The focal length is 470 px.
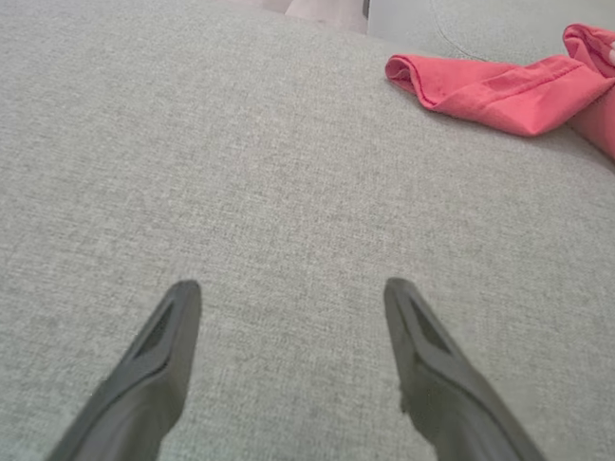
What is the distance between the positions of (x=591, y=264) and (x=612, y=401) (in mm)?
64

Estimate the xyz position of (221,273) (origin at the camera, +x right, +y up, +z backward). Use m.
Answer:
(-0.028, -0.014, -0.150)

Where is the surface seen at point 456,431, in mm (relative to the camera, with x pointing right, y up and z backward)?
(23, -31, -71)

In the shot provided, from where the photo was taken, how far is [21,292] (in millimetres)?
131

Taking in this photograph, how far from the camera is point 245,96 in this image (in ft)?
0.77

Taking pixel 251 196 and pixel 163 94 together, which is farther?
pixel 163 94

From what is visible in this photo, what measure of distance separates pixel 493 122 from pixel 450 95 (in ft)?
0.09

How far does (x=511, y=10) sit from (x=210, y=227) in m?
0.62

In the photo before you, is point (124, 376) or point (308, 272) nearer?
point (124, 376)

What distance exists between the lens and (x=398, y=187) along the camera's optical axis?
7.99 inches

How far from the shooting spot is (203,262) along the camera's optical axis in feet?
0.50

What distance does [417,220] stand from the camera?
0.19 metres

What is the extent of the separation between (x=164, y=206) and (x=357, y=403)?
0.310ft

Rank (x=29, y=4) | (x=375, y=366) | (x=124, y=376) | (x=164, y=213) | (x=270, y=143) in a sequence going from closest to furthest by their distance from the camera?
(x=124, y=376)
(x=375, y=366)
(x=164, y=213)
(x=270, y=143)
(x=29, y=4)

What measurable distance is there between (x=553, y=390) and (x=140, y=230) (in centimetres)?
14.4

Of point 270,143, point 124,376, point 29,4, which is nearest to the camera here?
point 124,376

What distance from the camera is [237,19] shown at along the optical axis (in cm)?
32.9

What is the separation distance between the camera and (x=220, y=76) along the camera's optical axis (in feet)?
0.80

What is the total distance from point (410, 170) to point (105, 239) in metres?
0.13

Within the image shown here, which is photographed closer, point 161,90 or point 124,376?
point 124,376

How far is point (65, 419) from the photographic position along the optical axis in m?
0.11

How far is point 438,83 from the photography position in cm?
26.9

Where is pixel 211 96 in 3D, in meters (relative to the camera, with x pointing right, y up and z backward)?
(-0.047, 0.065, -0.226)
